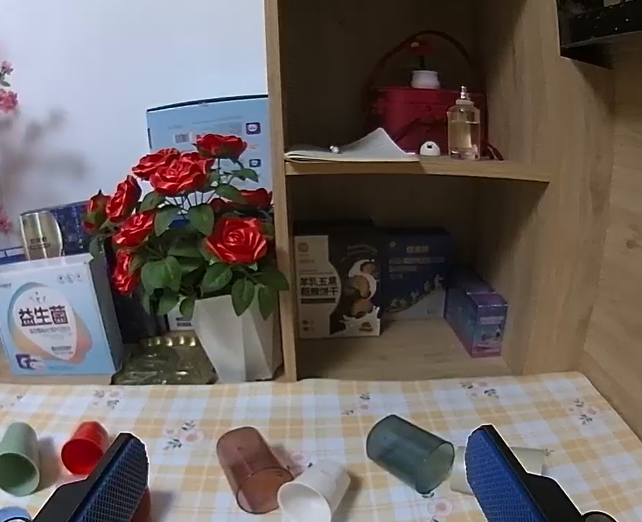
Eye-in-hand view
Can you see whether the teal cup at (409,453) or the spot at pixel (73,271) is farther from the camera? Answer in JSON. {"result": "spot at pixel (73,271)"}
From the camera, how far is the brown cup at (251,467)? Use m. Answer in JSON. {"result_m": 0.421}
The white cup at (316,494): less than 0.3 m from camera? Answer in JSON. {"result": false}
